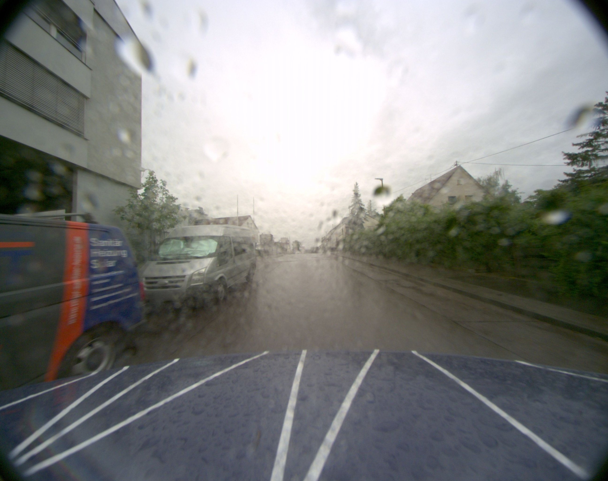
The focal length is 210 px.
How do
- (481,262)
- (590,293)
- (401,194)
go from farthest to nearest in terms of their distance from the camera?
(401,194), (481,262), (590,293)

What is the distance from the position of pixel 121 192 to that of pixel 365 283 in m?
13.7

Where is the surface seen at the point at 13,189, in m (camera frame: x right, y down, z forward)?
(-15.87, -2.91, 11.62)

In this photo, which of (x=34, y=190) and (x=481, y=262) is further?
(x=34, y=190)

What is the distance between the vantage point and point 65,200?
1369 cm

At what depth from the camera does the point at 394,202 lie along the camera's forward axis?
20.4m

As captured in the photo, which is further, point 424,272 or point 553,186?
point 553,186

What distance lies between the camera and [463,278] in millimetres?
8219

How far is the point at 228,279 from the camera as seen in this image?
21.1ft

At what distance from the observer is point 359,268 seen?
13686 millimetres

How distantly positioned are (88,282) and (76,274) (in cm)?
17

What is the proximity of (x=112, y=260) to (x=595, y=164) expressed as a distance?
119ft

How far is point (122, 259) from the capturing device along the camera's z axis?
2.82 meters

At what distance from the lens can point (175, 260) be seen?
5529 mm

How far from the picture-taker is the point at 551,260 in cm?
543

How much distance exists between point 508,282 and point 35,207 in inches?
1019

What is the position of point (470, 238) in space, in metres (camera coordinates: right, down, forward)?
(6.36, -0.15, 8.21)

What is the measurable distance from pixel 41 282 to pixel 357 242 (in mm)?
23356

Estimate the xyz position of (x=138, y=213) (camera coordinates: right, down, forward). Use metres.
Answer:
(-8.63, -1.53, 11.03)

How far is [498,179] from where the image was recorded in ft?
117

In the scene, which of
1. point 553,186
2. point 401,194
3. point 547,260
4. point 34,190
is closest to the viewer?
point 547,260

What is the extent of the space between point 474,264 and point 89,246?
10.6m

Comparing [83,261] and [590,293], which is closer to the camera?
[83,261]
